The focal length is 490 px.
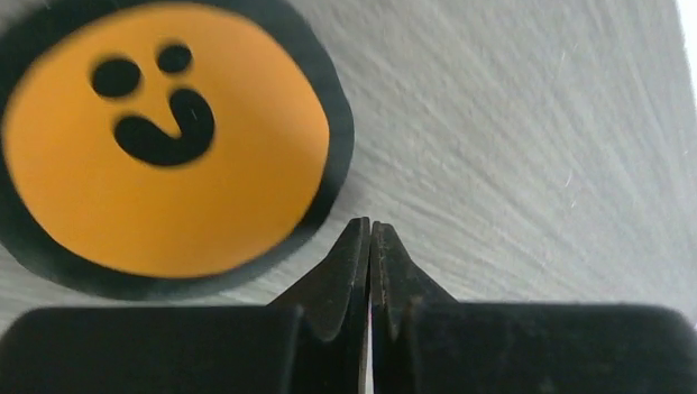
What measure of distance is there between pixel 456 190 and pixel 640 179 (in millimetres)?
182

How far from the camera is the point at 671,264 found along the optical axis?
43.4cm

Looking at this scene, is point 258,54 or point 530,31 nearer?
point 258,54

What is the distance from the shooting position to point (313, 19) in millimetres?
120

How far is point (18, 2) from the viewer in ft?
0.283

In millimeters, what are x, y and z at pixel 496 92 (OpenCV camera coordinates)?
(55, -39, 176)

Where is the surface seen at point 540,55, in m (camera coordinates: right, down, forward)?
(0.075, -0.055, 0.181)

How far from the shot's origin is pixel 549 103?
0.199m

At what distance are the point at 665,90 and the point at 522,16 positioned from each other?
0.510 ft

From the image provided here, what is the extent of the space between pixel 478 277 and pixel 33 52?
0.629ft

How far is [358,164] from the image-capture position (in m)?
0.151

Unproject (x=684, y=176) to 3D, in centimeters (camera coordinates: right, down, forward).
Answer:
(25.3, -1.5, 34.9)

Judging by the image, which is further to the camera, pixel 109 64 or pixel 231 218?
pixel 231 218

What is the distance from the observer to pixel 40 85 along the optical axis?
9.2 centimetres

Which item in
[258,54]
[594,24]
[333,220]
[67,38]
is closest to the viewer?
[67,38]

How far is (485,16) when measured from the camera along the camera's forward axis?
0.507 feet

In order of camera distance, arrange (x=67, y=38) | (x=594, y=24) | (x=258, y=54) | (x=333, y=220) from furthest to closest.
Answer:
(x=594, y=24), (x=333, y=220), (x=258, y=54), (x=67, y=38)

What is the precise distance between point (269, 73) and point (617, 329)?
0.330 feet

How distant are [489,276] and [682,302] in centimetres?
43.7

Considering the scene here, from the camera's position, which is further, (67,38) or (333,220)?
(333,220)

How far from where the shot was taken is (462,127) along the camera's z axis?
172 millimetres

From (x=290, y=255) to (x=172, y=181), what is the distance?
4.6 cm

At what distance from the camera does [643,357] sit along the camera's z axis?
3.1cm
